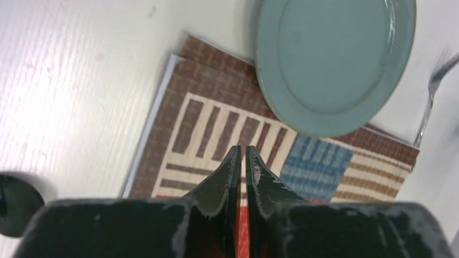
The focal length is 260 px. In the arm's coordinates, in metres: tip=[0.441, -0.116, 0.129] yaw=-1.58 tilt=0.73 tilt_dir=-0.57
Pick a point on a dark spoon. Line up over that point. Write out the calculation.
Dark spoon: pixel (14, 201)
Where the gripper would land: (193, 107)
Offset right in the image ~ -0.143 m
Offset up in the image ~ -0.056 m
Image right, in the arm's axes = (cos(yaw), sin(yaw)) = (cos(-1.58), sin(-1.58)) = (-0.009, -1.000)
Image up, in the arm's axes = (-sin(yaw), cos(yaw)) = (1.000, -0.009)
Move = offset right * image right + offset up * image up = -0.143 * (-0.009, -1.000) + (-0.056) * (1.000, -0.009) = (-0.055, 0.144) m
Target = tip + move = (0.441, -0.116) + (-0.055, 0.144) = (0.386, 0.028) m
Length of the move = sqrt((-0.055)**2 + 0.144**2) = 0.154 m
Already lined up (within 0.02 m)? 0.154 >= 0.02, so no
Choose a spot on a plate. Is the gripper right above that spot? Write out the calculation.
Plate: pixel (336, 25)
Where the gripper would land: (193, 107)
Offset right in the image ~ 0.160 m
Offset up in the image ~ 0.075 m
Image right, in the arm's axes = (cos(yaw), sin(yaw)) = (cos(-1.58), sin(-1.58)) = (-0.009, -1.000)
Image up, in the arm's axes = (-sin(yaw), cos(yaw)) = (1.000, -0.009)
Move = offset right * image right + offset up * image up = 0.160 * (-0.009, -1.000) + 0.075 * (1.000, -0.009) = (0.074, -0.161) m
Target = tip + move = (0.441, -0.116) + (0.074, -0.161) = (0.515, -0.277) m
Length of the move = sqrt(0.074**2 + (-0.161)**2) = 0.177 m
Lined up (within 0.02 m)? 0.177 >= 0.02, so no
